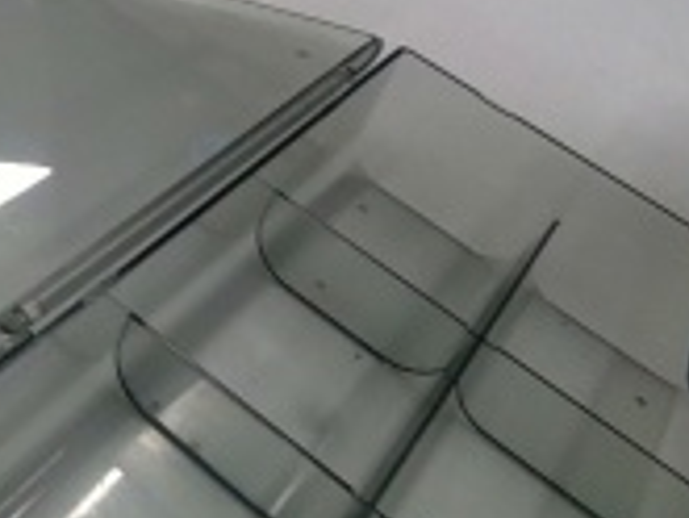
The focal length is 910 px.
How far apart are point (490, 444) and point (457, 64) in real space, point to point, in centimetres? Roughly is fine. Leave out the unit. 17
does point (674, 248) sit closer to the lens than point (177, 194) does no
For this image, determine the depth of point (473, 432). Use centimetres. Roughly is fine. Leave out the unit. 24
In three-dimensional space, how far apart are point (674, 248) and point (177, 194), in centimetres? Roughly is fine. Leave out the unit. 14
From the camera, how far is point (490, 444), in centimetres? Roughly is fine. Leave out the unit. 24
